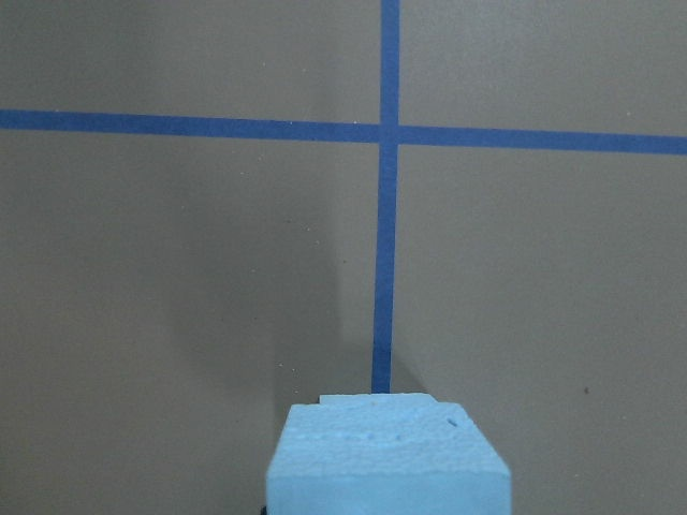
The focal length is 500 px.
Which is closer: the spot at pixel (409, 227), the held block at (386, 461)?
the held block at (386, 461)

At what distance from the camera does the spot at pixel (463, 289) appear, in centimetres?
26.9 centimetres

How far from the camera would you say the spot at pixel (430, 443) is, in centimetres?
14.5 centimetres

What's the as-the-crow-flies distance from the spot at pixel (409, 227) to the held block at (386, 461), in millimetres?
154 millimetres

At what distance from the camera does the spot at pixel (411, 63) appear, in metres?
0.265 metres

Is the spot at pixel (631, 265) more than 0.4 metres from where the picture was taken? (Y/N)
N

